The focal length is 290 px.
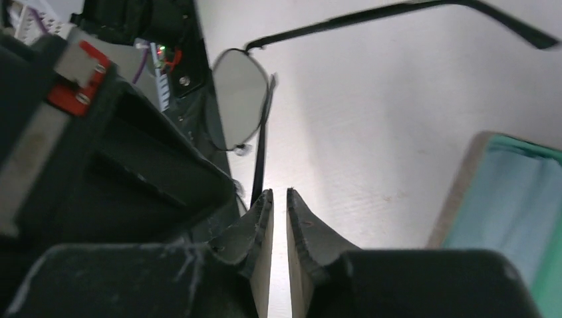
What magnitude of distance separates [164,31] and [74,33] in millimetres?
106

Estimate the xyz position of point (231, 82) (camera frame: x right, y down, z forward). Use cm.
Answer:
(-6.4, -9.9, 37.0)

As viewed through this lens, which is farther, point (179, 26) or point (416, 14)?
point (179, 26)

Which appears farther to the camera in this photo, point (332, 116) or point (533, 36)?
point (332, 116)

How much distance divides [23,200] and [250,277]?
0.174 ft

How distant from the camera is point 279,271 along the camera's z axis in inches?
13.41

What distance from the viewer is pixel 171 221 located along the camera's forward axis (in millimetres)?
119

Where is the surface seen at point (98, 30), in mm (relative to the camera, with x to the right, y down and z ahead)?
(-214, -151, 335)

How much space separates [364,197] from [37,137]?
258mm

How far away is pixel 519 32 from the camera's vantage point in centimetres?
20.8

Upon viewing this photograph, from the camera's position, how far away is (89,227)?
89 mm

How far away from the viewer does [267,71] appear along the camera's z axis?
338 mm

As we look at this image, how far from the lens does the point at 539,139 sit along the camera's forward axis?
0.205 metres

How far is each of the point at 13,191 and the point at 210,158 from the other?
340 millimetres

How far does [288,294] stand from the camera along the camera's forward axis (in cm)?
33.5

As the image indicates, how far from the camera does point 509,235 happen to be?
20.6 centimetres

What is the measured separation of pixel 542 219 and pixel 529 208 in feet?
0.035

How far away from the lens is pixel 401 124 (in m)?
0.257

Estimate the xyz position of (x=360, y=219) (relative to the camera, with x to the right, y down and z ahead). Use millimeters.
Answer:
(79, 60, 283)

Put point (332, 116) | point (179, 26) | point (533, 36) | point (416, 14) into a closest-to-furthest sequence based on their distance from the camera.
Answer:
point (533, 36), point (416, 14), point (332, 116), point (179, 26)

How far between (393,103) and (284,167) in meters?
0.135

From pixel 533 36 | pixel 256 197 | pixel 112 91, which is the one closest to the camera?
pixel 112 91
